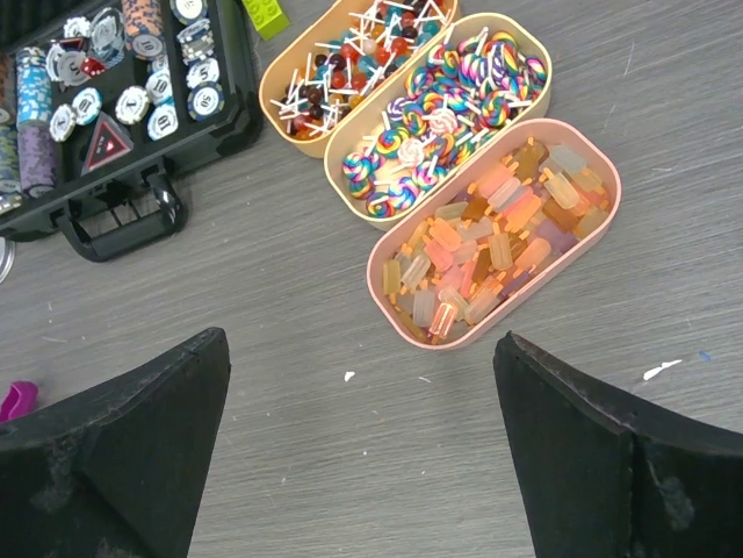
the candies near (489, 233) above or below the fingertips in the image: Above
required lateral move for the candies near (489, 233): Right
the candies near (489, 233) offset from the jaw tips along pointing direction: 19 centimetres
